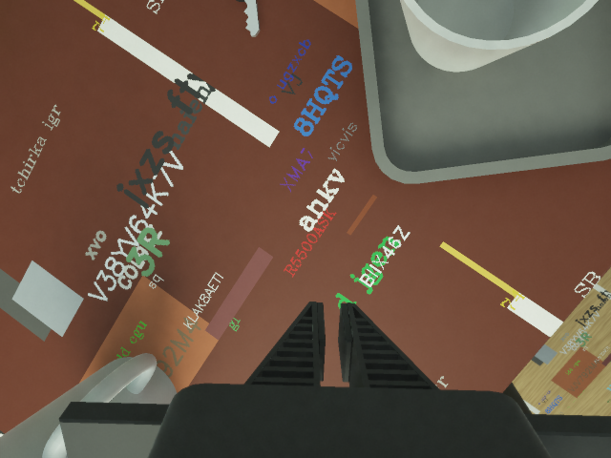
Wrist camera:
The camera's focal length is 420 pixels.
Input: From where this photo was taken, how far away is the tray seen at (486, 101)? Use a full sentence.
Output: The picture puts the tray seen at (486, 101) at a depth of 8.8 inches.
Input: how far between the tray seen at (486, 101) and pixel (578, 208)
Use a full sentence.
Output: A straight line from the tray seen at (486, 101) to pixel (578, 208) would be 3.0 inches long.
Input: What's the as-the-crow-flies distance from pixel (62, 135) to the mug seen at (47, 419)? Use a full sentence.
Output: The direct distance between pixel (62, 135) and the mug seen at (47, 419) works out to 6.8 inches.
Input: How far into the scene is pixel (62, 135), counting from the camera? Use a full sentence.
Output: Measured from the camera, pixel (62, 135) is 10.8 inches away.
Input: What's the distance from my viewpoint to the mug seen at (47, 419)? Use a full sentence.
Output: The distance from the camera to the mug seen at (47, 419) comes out to 8.3 inches.
